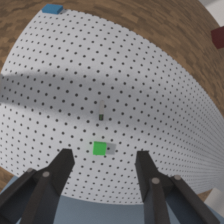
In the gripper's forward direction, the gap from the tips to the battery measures 15.3 cm.
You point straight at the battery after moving 2.0 cm to the left and 0.6 cm up.
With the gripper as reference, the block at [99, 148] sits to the left.
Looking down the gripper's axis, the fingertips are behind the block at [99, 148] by 13.0 cm.
